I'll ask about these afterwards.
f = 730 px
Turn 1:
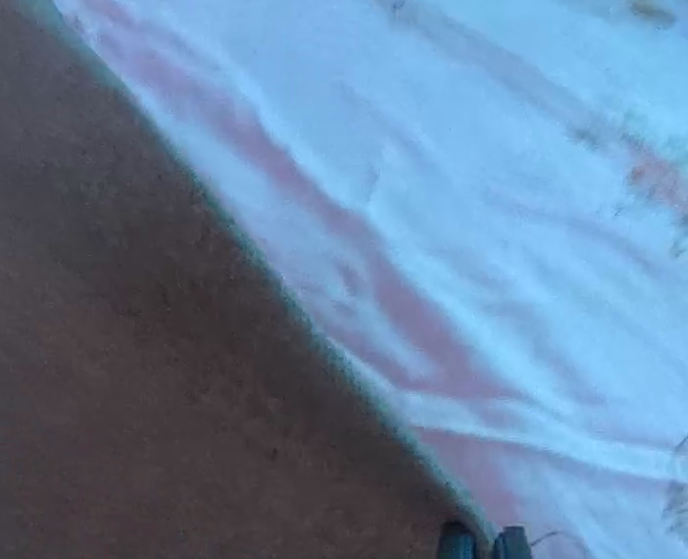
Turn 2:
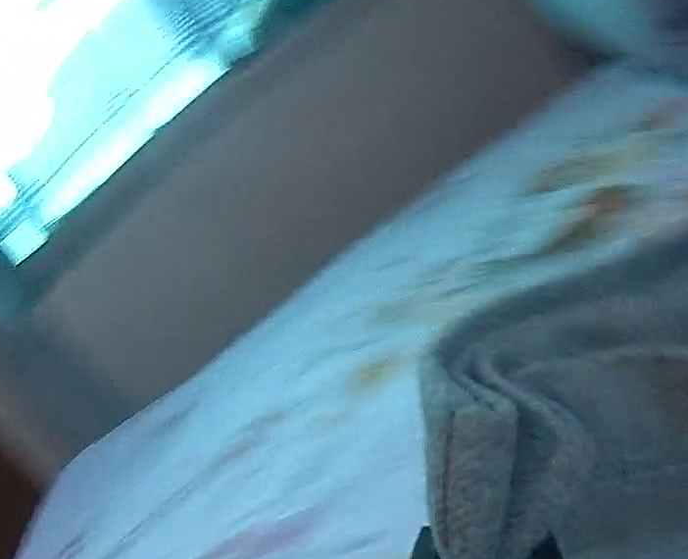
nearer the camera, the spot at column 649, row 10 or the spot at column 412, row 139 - the spot at column 649, row 10
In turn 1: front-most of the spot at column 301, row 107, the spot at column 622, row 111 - the spot at column 301, row 107
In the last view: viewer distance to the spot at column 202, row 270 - 76.6 in
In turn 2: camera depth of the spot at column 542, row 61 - 68.7 in
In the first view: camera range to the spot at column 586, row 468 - 8.0 in
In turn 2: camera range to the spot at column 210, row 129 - 73.4 in
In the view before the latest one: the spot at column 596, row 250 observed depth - 11.2 in
